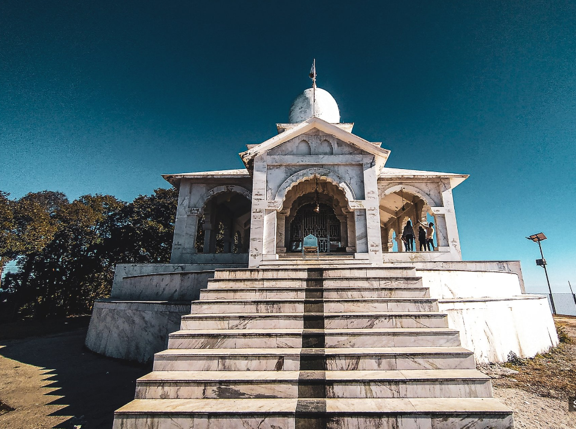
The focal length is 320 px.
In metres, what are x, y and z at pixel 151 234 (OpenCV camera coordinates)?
(-11.10, 1.57, 27.53)

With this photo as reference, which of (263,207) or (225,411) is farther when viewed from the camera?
(263,207)

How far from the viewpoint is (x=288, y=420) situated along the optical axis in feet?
16.9

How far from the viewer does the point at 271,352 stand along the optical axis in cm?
636

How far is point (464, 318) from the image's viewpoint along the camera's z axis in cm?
883

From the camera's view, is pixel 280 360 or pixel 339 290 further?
pixel 339 290

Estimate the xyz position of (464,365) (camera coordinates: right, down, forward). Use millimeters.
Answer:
(3221, 2749, 5822)

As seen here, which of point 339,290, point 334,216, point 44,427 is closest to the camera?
point 44,427

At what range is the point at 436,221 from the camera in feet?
53.3

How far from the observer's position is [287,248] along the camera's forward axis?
16.8m

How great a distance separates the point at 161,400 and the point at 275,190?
7693 mm

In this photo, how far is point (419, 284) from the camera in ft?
26.6

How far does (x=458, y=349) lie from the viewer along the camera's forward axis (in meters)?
6.09

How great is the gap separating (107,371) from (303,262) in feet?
20.9

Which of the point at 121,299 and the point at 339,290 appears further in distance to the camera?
the point at 121,299

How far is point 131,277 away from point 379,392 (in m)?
10.2

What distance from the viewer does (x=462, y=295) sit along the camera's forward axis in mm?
9512

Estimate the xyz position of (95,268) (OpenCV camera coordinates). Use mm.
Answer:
(-15317, 4277, 27329)

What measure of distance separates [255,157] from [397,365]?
8.68 m

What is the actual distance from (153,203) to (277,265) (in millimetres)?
21457

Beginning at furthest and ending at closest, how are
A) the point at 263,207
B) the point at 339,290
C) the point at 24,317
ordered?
1. the point at 24,317
2. the point at 263,207
3. the point at 339,290

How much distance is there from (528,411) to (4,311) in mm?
32030

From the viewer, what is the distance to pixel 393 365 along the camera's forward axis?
598 cm
